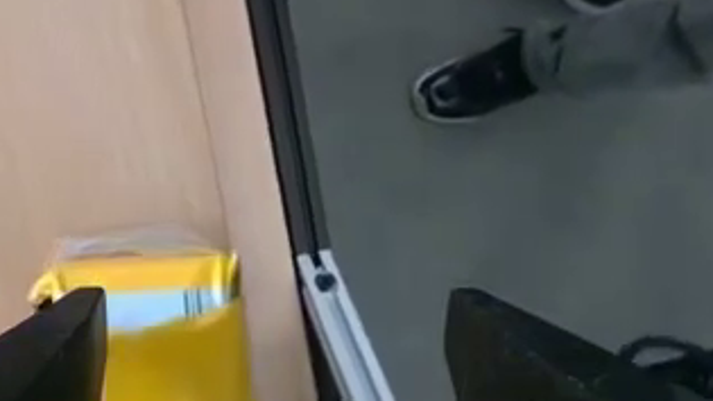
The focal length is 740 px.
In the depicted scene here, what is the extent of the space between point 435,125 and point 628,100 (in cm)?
38.7

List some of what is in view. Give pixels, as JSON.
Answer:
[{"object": "black frame rail", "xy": [277, 80]}]

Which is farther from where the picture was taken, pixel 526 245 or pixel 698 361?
pixel 526 245

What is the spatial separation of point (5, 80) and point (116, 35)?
0.129 feet

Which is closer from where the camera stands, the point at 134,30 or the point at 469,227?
the point at 134,30

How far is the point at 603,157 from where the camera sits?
1450mm

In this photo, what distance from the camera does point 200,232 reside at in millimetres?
244

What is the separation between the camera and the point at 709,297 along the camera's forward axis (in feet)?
5.067

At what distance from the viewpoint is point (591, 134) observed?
4.726 ft

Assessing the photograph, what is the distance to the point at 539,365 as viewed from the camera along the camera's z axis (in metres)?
0.086

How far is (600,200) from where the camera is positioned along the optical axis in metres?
1.451

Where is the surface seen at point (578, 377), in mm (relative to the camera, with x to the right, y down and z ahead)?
(23, 19, 82)

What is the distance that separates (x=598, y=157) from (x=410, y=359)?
0.509m

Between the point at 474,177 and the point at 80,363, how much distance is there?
1.296 meters

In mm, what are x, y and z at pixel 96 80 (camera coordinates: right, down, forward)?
(-86, -40, 232)

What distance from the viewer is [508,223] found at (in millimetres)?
1386

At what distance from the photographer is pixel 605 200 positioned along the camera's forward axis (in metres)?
1.455
